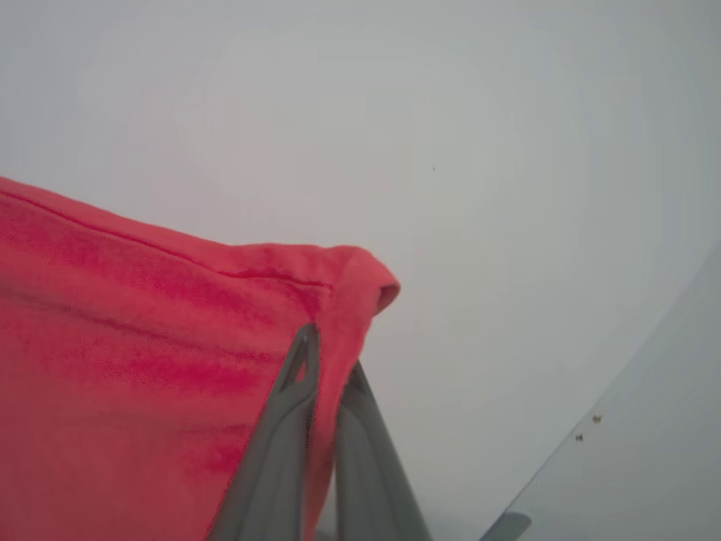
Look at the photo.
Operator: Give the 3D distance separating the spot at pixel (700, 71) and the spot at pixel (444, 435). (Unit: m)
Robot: 0.460 metres
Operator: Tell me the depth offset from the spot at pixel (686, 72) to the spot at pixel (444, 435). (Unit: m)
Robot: 0.184 metres
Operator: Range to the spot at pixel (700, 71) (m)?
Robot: 0.328 metres
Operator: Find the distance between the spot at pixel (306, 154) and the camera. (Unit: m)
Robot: 0.298 metres
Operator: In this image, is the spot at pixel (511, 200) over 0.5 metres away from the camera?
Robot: no
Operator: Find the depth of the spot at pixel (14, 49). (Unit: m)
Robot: 0.268 metres
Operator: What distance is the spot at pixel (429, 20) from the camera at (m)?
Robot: 0.314 metres
